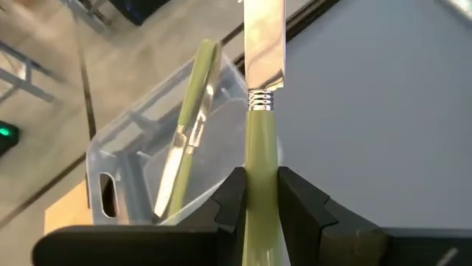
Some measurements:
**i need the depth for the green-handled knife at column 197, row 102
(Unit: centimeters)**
25.6

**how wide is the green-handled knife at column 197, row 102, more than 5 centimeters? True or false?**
False

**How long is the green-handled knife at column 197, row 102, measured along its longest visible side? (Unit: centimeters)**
19.1

